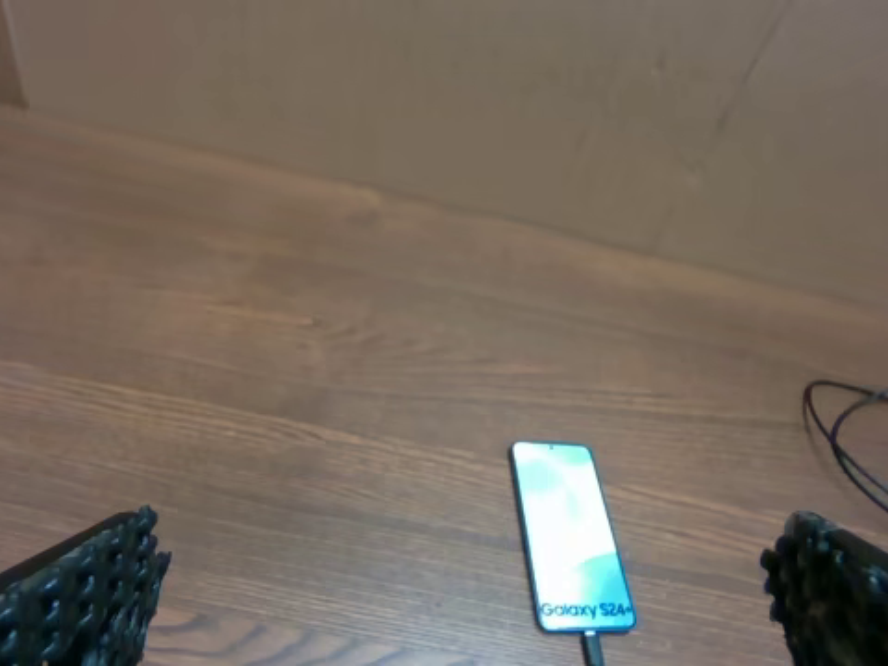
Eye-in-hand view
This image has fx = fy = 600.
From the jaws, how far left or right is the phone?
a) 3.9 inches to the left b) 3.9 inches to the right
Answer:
b
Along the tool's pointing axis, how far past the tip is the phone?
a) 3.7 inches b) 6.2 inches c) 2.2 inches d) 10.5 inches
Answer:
d
